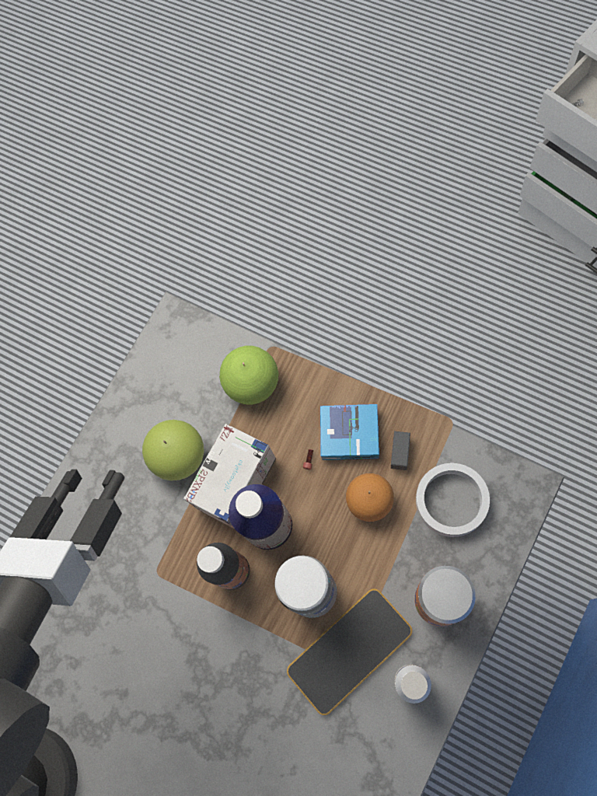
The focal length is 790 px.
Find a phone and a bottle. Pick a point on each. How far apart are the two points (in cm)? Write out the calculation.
Phone: at (349, 651), depth ≈ 101.9 cm
Bottle: at (223, 566), depth ≈ 95.3 cm
Gap across the image ≈ 19.9 cm
Depth gap = 101.9 − 95.3 = 6.6 cm
Distance = √(gap across the image² + depth gap²) = √(19.9² + 6.6²) = 21.0 cm
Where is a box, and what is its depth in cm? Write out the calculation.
Location: (349, 432)
Edges: (320, 433), (377, 431)
Size in the image = √((377 − 320)² + (433 − 431)²) = 57 px
True size ≈ 7.8 cm
Depth = focal length × true size / size in the image = 790 × 7.8 / 57 = 108.1 cm
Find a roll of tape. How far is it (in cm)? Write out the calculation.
Location: (469, 476)
Edges: (416, 500), (489, 500)
Size in the image = 489 − 416 = 73 px
True size ≈ 9.5 cm
Depth = focal length × true size / size in the image = 790 × 9.5 / 73 = 102.8 cm
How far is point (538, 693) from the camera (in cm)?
178.8
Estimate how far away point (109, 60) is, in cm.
245.3
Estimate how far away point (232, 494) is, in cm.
102.4
